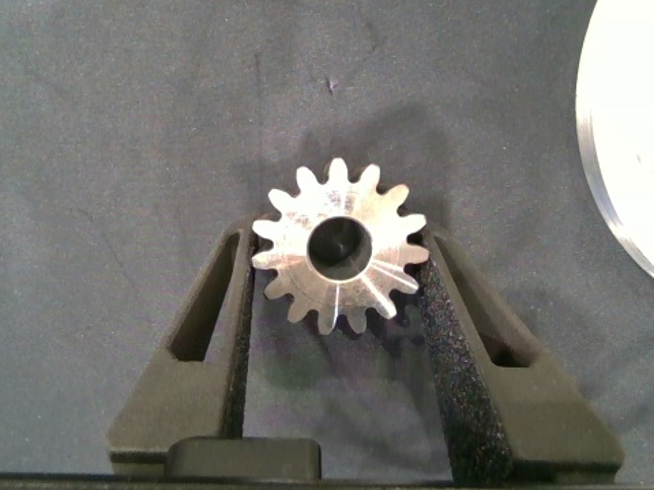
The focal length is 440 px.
> How much distance separates the camera from the spot at pixel 395,426? No need to be exact.
Looking through the camera, the spot at pixel 395,426 is about 14 cm away.
> Of the spot at pixel 621,87 and the spot at pixel 631,463, which one is farther from the camera?
Between the spot at pixel 631,463 and the spot at pixel 621,87, the more distant from the lens is the spot at pixel 631,463.
> How far is the spot at pixel 93,459 located from the spot at pixel 63,271? No need to be exact.
Going straight from the spot at pixel 93,459 to the spot at pixel 63,271 covers 6 cm.
> Estimate the camera's range to the spot at pixel 63,271. No need to be exact.
Measured from the camera, the spot at pixel 63,271 is 13 cm away.
